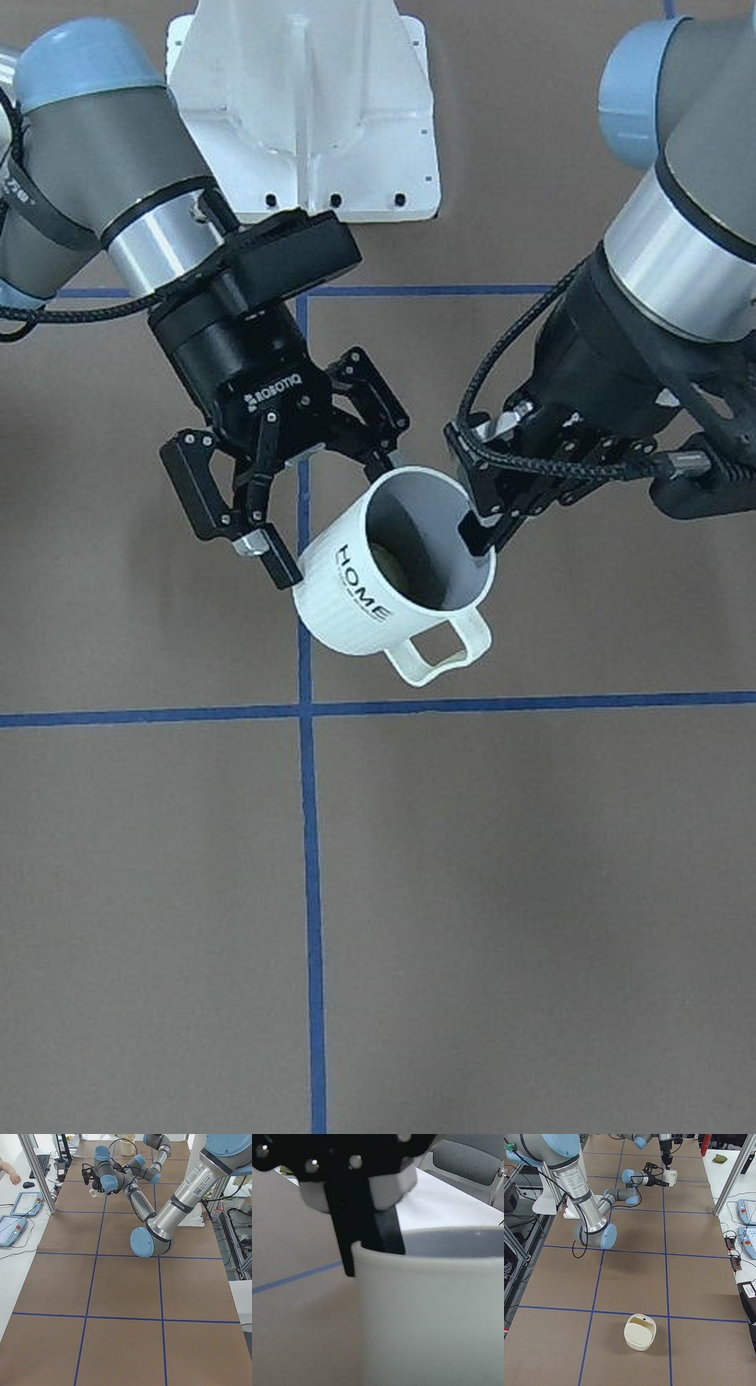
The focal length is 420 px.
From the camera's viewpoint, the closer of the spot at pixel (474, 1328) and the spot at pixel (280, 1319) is the spot at pixel (474, 1328).
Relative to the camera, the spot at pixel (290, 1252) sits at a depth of 66 centimeters.
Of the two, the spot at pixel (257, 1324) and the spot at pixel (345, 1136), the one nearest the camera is the spot at pixel (345, 1136).
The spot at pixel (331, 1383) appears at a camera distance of 46 centimeters.
